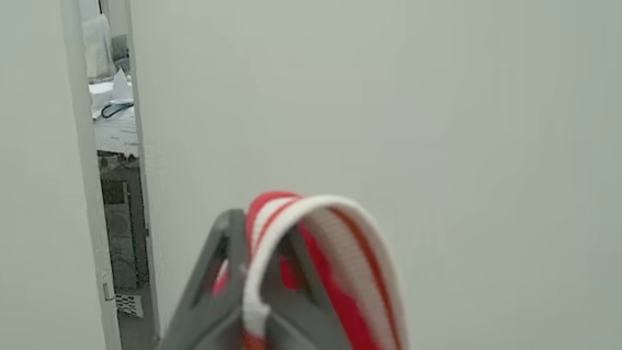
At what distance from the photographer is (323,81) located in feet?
2.096

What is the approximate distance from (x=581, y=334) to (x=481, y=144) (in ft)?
0.648

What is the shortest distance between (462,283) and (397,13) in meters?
0.286

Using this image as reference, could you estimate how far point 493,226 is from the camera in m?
0.556

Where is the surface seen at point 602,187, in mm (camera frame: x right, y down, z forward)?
(245, 11, 495)

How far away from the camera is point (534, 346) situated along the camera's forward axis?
0.562 m

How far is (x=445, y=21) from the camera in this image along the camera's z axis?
0.541 metres

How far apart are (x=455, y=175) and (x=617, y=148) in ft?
0.454

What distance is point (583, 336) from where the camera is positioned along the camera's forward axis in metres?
0.534

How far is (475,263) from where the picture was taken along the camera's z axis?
1.888 feet

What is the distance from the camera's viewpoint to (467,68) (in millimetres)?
537

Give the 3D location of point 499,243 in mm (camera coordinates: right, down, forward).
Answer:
(181, 67, 556)

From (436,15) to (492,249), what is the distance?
0.772ft

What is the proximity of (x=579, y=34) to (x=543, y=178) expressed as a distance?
12.7 cm

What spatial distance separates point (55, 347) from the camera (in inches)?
31.51

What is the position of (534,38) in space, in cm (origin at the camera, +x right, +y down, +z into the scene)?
(19.2, -11.8, 50.0)

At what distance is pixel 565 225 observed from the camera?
20.44 inches

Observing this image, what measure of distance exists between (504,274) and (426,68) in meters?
0.218
